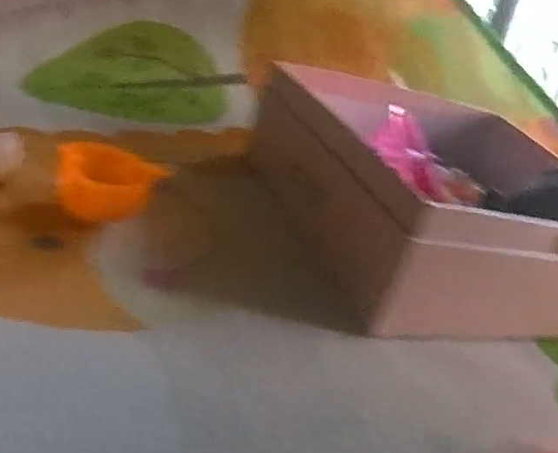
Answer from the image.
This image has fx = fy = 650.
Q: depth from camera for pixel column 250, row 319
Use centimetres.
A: About 27.3 cm
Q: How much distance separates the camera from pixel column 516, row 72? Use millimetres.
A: About 592 mm
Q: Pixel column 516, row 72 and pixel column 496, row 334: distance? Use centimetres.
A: About 36.8 cm
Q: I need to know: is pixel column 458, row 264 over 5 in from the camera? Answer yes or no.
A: Yes
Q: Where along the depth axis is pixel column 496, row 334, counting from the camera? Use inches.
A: About 12.3 in
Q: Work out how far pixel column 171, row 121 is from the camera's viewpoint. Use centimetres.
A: About 46.2 cm
